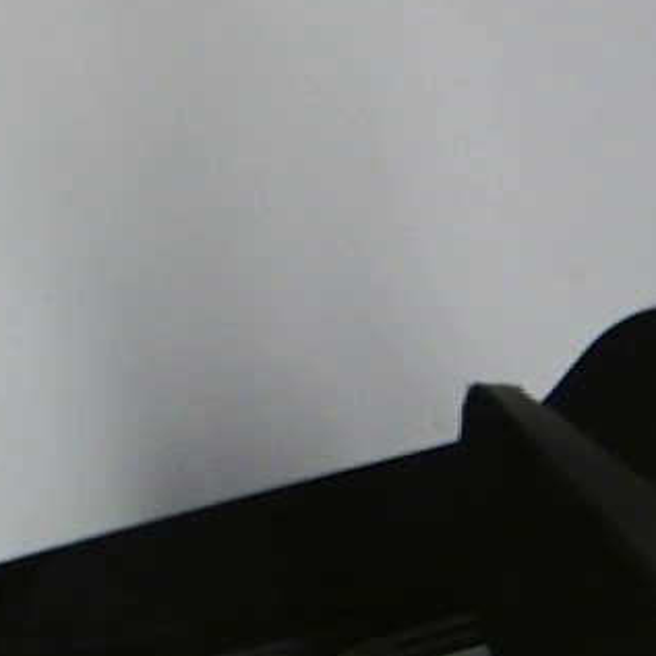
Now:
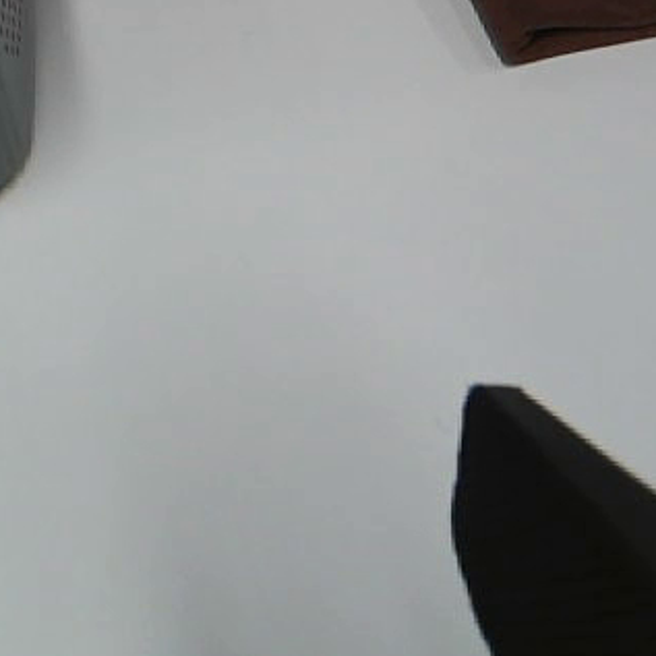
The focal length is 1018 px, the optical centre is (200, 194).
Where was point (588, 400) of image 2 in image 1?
[568, 87]
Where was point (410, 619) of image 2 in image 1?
[353, 317]
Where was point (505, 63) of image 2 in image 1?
out of view
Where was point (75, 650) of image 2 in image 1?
[1, 343]
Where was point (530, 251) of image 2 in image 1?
out of view
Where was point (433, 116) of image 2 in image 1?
out of view
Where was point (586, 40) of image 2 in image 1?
out of view
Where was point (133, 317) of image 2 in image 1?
out of view
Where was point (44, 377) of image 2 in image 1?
out of view
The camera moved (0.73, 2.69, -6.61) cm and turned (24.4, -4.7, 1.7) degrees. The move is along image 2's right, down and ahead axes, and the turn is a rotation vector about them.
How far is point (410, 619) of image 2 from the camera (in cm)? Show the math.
Same point in image 1: (353, 317)
Lens distortion: small
Corrected for the turn = (353, 317) rotated by (-24.4, 4.7, -1.7) degrees = (485, 813)
Shift in y = 813 - 619 = 194 px
Pixels from centre = 813 - 194 = 619 px
Depth = (focal length × move down - pixels from centre × move ahead) / shift = (1018 × 2.69 - 619 × (-6.61)) / 194 = (2738.42 - (-4091.59)) / 194 = 6830.01 / 194 = 35.2 cm
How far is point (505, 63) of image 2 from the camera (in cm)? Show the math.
Same point in image 1: out of view, so can't triangulate
Depth by eye ≈ 50.3 cm
